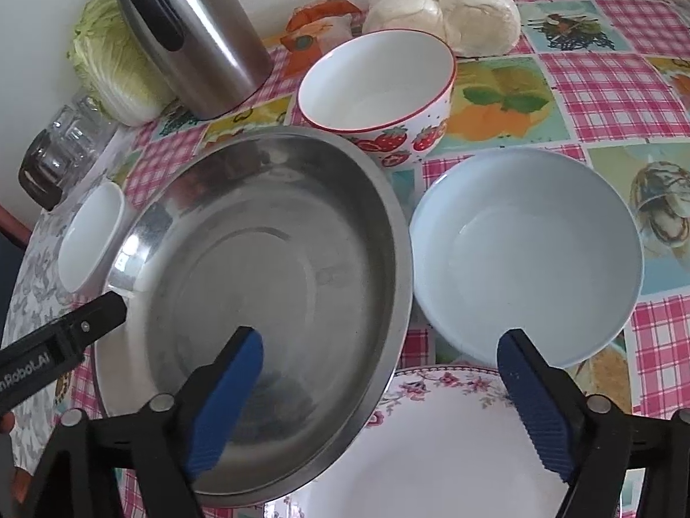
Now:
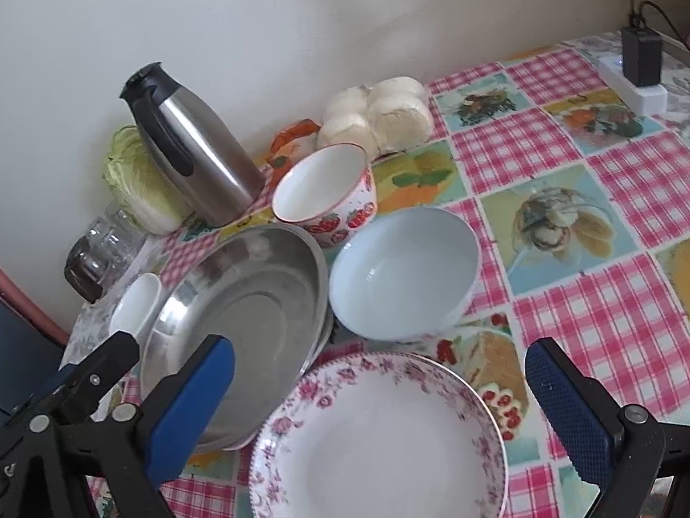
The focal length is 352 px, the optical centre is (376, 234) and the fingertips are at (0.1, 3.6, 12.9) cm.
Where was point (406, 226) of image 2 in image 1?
[521, 174]
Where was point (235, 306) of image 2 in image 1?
[230, 243]
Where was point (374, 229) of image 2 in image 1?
[475, 164]
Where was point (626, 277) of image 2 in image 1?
out of view
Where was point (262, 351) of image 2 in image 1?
[273, 323]
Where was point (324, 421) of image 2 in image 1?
[369, 445]
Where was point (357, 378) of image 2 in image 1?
[427, 394]
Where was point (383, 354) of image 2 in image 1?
[480, 369]
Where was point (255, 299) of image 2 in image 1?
[261, 237]
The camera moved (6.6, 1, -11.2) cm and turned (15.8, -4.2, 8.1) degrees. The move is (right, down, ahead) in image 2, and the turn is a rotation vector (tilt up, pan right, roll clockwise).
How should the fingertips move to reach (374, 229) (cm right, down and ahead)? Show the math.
In image 1: (475, 164)
Lens distortion: small
With the camera's turn undone = (475, 164) rotated by (-15.8, 4.2, -8.1) degrees = (497, 246)
Disparity in x = 497 - 374 = 123 px
Pixels from centre = 497 - 376 = 121 px
Depth = (focal length × move right - pixels from centre × move ahead) / disparity = (352 × 6.6 - 121 × (-11.2)) / 123 = (2323.2 - (-1355.2)) / 123 = 3678.4 / 123 = 29.9 cm
Right of the camera = (x - centre x) × depth / focal length = (374 - 376) × 29.9 / 352 = -0.2 cm
Down from the camera = (y - centre y) × depth / focal length = (229 - 234) × 29.9 / 352 = -0.4 cm
From the fingertips = (right, down, depth) - fingertips = (-0.2, -0.4, 29.9) - (0.1, 3.6, 12.9) = (-0.3, -4.0, 17.0) cm
Between the fingers? no
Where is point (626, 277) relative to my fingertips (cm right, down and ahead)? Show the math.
In image 1: out of view, so can't triangulate
Estimated depth ≈ 21.7 cm
Right of the camera ≈ 19.0 cm
Down from the camera ≈ 3.3 cm
From the fingertips = (right, down, depth) - fingertips = (19.0, 3.3, 21.7) - (0.1, 3.6, 12.9) = (18.9, -0.3, 8.8) cm
Between the fingers? no
